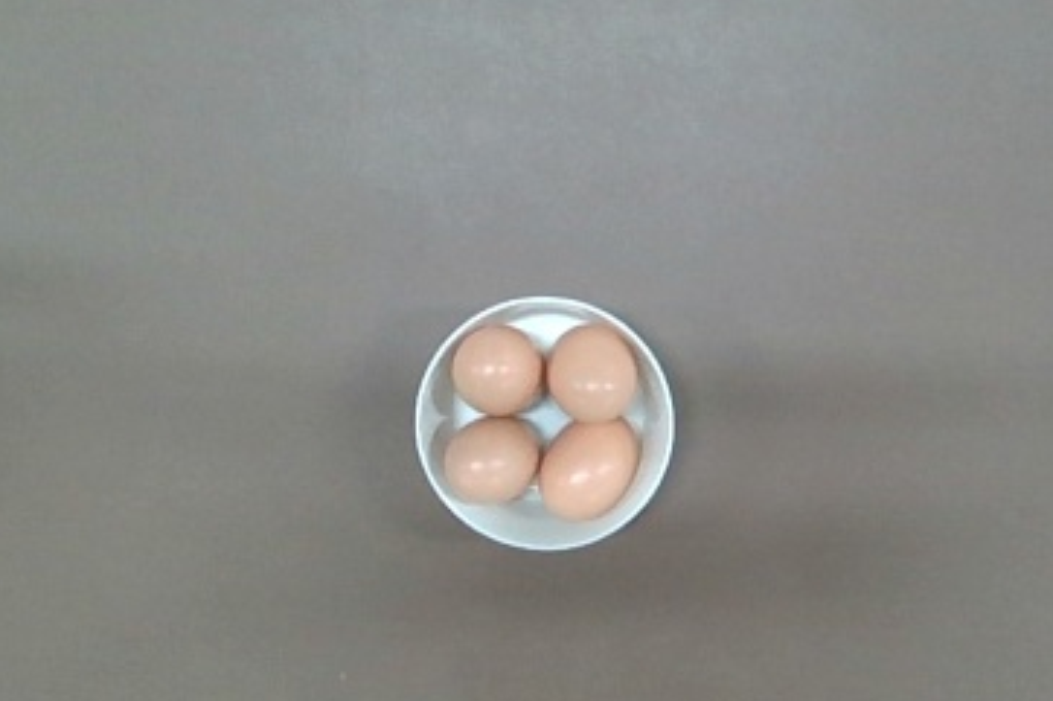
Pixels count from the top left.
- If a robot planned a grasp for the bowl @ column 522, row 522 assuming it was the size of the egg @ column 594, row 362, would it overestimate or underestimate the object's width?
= underestimate
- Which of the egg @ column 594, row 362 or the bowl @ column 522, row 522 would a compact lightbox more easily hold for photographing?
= the egg
